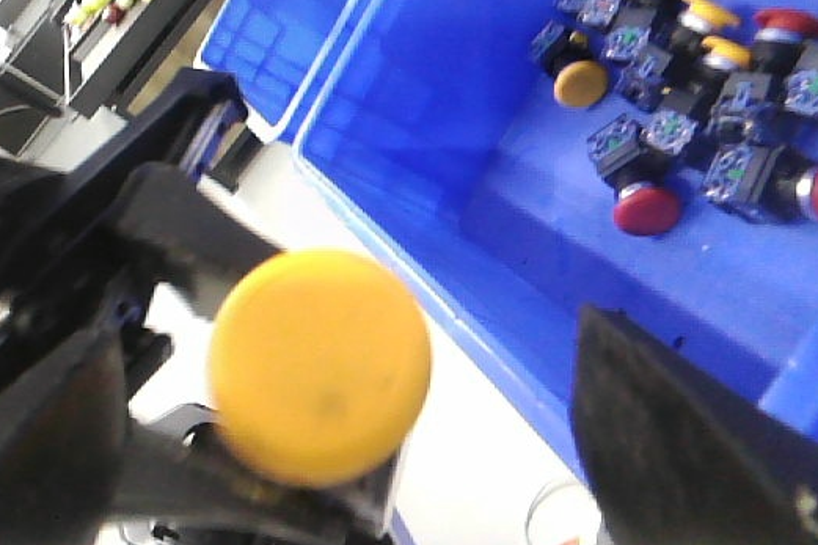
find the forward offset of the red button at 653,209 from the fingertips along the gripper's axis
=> About 12.9 inches
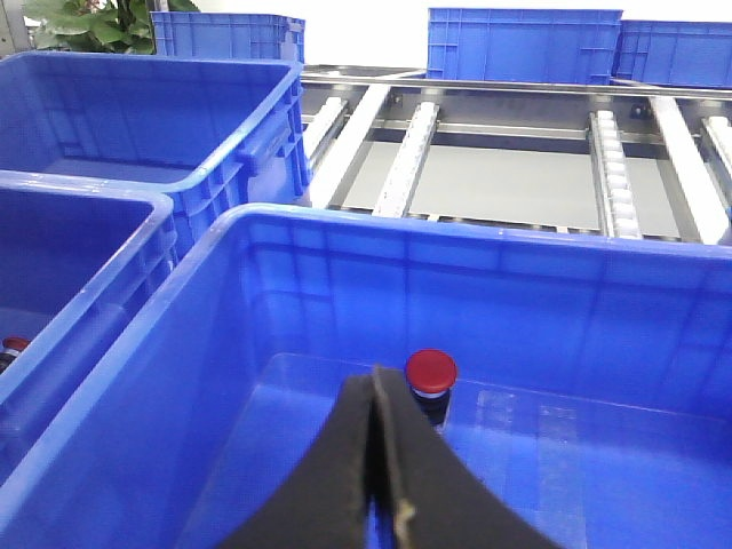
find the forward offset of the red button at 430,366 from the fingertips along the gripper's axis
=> About 10.7 inches
